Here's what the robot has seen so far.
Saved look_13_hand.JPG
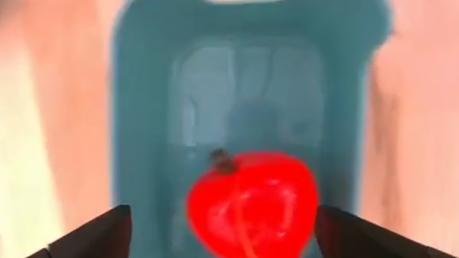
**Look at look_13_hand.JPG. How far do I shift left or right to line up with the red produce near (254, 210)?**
Right: 13 mm

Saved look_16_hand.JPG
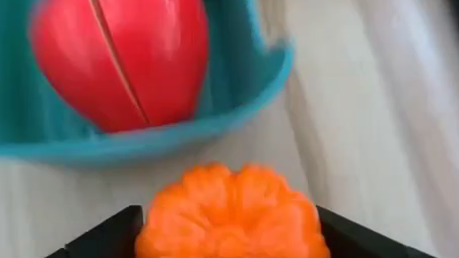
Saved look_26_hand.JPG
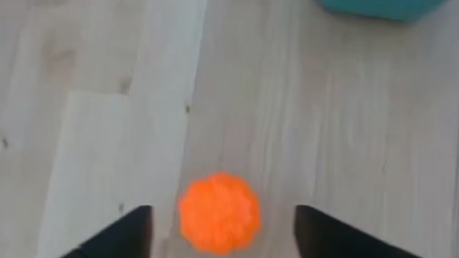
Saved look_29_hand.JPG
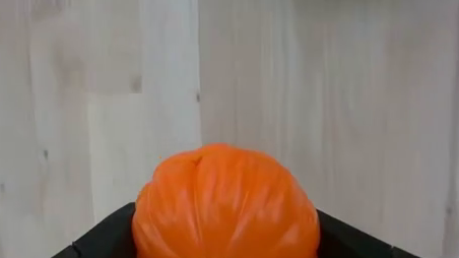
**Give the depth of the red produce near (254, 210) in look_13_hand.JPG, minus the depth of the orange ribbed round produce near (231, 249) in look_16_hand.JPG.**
56 mm

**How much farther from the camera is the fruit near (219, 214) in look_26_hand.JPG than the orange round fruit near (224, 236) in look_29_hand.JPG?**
120 mm

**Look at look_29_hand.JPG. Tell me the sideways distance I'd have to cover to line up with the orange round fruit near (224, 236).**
Left: 4 mm

